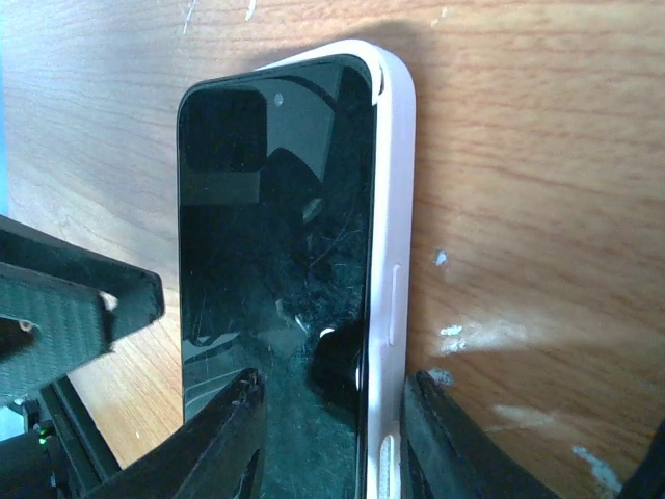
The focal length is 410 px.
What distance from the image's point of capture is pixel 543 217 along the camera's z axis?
7.5cm

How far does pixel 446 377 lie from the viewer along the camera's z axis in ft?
0.300

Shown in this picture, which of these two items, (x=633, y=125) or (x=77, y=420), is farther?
(x=77, y=420)

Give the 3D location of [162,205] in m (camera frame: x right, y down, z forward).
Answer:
(-0.075, -0.019, 0.180)

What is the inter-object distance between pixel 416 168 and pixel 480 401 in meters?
0.053

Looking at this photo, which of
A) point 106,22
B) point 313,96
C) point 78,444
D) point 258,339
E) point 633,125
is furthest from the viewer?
point 78,444

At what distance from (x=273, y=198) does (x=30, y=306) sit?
2.46 inches

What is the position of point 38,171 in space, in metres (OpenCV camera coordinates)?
(-0.239, -0.062, 0.327)

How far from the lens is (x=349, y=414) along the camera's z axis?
0.306 ft

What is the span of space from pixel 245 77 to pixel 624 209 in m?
0.089

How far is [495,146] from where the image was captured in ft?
0.260

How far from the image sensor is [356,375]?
0.091 meters

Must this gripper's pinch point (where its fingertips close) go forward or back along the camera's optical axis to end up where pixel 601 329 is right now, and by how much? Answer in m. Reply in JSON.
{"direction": "back", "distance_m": 0.026}

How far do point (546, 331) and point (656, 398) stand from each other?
0.019 meters

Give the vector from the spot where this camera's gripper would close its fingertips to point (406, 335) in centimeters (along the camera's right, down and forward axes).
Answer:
(1.6, -1.2, 0.2)

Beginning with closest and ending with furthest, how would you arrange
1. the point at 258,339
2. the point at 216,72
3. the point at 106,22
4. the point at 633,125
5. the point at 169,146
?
the point at 633,125, the point at 258,339, the point at 216,72, the point at 169,146, the point at 106,22

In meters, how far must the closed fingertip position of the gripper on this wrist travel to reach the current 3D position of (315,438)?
0.017

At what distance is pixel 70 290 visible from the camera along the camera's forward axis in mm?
97

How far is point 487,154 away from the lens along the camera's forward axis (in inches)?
3.17

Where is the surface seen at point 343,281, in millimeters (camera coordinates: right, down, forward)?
(3, 7, 91)

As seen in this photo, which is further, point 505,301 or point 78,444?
point 78,444

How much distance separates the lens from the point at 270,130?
100 mm

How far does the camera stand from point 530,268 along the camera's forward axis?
0.077 m

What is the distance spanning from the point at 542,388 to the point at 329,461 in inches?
2.05

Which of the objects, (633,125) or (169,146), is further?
(169,146)

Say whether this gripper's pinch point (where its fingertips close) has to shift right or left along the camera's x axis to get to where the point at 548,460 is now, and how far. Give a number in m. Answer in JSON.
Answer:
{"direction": "right", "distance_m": 0.040}

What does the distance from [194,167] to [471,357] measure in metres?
0.092
